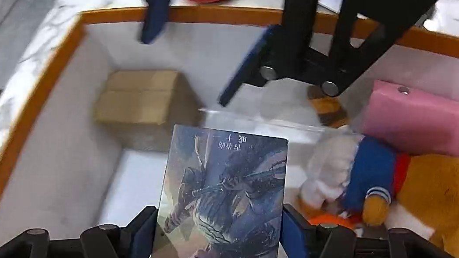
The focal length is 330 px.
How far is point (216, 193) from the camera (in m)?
0.130
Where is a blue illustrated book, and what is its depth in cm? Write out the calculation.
Location: (220, 214)
Edge pixels: (158, 212), (280, 225)
Size in pixels = √((280 - 158)² + (225 - 212)²) = 123 px
Physical size ≈ 4.9 cm
Distance = focal length · physical size / size in pixels = 330 · 4.9 / 123 = 13.1 cm
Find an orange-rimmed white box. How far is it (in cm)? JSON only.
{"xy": [18, 131], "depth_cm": 20.0}
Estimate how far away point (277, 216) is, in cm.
12.7
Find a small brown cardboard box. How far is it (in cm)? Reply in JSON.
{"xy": [145, 104], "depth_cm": 23.5}
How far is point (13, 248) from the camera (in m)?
0.077
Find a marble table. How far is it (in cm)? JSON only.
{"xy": [62, 8], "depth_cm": 45.6}
